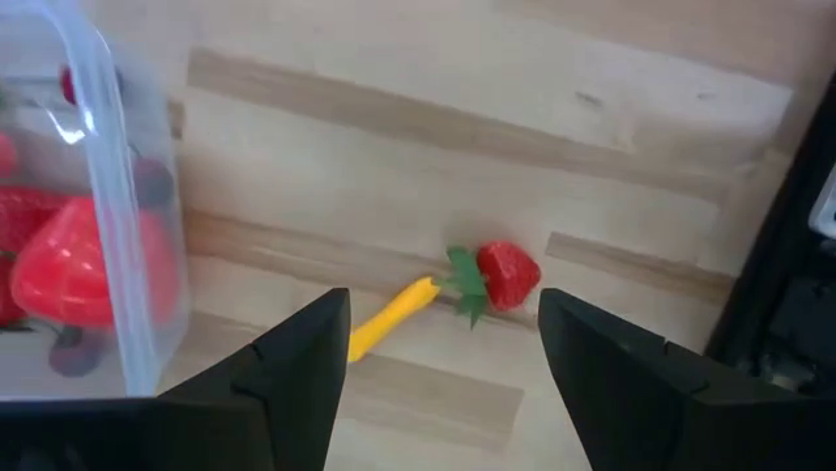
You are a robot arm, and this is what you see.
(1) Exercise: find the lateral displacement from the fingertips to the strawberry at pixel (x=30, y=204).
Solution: 188 millimeters left.
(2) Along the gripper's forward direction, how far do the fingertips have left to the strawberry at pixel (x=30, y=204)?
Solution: 89 millimeters.
